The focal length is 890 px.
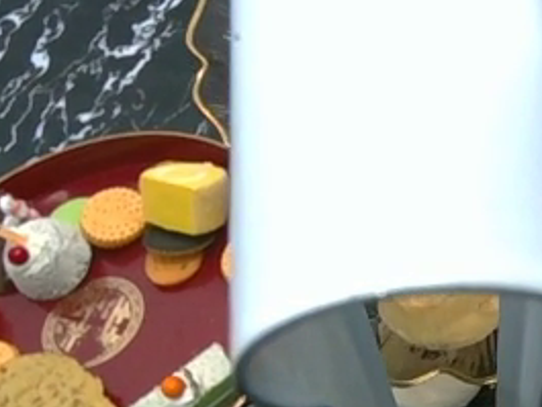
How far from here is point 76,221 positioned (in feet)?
2.278

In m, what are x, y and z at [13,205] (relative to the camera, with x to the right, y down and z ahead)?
(-0.174, 0.002, 0.686)

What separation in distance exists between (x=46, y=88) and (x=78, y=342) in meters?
0.279

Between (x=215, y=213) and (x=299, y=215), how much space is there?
0.544 metres

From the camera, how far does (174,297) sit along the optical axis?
0.630m

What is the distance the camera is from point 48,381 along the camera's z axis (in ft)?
1.937

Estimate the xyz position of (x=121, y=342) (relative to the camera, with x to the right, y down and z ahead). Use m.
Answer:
(-0.094, 0.092, 0.623)

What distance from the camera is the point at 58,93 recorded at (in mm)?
822

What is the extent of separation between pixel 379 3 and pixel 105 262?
592 millimetres

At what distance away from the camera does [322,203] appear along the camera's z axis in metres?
0.086

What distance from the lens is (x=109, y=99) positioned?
0.797 metres

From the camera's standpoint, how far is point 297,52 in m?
0.099

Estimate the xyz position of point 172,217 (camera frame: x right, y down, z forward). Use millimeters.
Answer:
(-62, 10, 630)

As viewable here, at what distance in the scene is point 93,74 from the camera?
82.5 centimetres

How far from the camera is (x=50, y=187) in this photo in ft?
2.414
